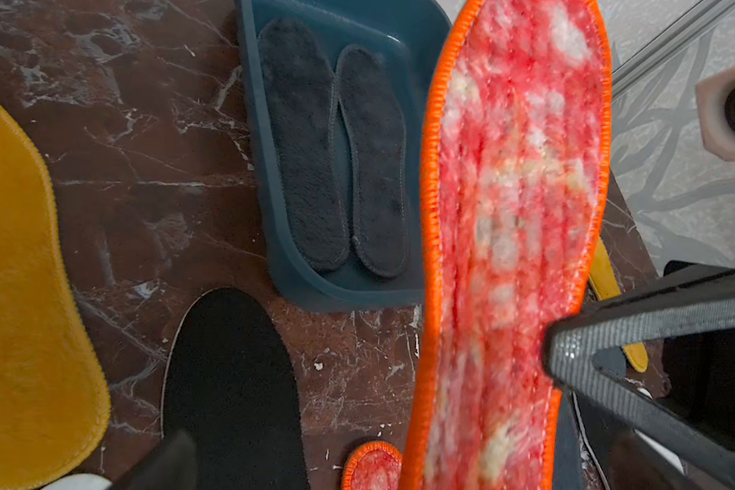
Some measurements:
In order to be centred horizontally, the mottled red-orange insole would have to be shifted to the left.
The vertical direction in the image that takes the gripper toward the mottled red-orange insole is up.
